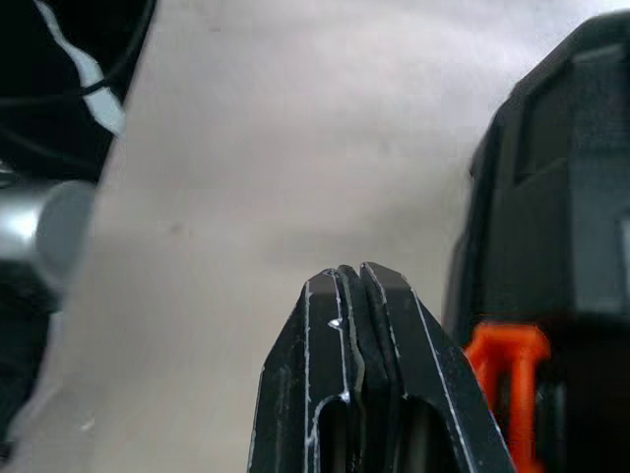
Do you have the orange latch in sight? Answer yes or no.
yes
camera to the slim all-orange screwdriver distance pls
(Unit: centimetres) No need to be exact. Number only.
slim all-orange screwdriver not visible
